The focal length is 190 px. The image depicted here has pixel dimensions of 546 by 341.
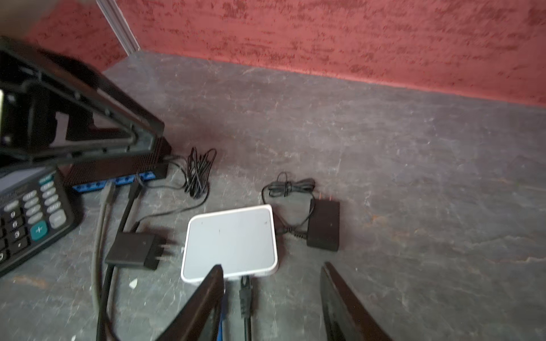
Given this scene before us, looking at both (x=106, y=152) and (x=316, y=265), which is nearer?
(x=106, y=152)

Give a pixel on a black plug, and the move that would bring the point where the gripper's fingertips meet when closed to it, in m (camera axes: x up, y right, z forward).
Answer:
(245, 291), offset (-0.069, -0.023, 0.100)

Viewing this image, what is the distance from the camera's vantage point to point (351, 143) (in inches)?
12.44

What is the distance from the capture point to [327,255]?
222mm

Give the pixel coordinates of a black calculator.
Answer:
(29, 218)

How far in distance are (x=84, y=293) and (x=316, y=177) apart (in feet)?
1.030

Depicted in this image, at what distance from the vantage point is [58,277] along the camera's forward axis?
23.2 centimetres

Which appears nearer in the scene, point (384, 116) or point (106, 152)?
point (106, 152)

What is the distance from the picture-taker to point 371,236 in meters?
0.230

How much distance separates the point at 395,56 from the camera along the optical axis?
0.383 meters

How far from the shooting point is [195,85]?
0.467m

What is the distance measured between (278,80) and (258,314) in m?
0.415

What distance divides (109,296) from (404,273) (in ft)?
1.067

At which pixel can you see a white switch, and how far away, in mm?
(230, 241), 216 mm

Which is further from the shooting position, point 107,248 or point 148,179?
point 148,179

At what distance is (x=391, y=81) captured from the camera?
419 mm

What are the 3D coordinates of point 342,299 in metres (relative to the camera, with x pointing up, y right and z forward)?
(-0.046, 0.027, 0.070)

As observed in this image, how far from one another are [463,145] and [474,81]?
0.165m

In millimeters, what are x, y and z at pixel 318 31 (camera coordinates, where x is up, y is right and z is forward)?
(266, 103, 406)

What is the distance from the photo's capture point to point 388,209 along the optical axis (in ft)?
0.810
